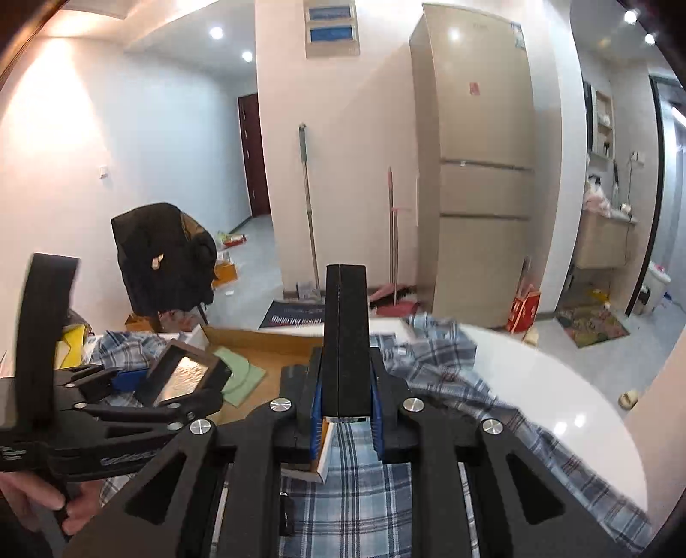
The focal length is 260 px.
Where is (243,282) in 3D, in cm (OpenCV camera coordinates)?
(-87.6, -3.7, 223.1)

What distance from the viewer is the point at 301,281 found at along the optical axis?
6.104 ft

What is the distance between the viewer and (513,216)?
1067 millimetres

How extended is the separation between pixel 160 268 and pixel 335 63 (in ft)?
5.144

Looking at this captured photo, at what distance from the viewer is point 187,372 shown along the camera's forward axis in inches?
7.05

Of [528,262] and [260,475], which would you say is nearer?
[260,475]

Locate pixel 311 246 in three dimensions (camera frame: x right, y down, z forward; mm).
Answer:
(-203, -266, 1711)

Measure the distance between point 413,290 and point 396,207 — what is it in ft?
2.058

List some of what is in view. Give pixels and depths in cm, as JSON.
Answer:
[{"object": "slim black flat box", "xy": [345, 338], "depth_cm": 10.7}]

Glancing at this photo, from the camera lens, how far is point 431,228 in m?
1.292

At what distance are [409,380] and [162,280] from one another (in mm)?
1466

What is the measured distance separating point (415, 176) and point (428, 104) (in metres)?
0.516

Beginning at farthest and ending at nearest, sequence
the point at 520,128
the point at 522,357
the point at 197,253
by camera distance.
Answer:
the point at 197,253 → the point at 520,128 → the point at 522,357

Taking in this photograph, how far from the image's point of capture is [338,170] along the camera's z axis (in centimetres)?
148.2

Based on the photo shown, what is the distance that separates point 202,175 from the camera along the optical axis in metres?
2.716

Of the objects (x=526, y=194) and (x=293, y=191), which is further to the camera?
(x=293, y=191)

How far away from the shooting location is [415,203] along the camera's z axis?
1541 mm

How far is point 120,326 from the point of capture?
4.902 ft
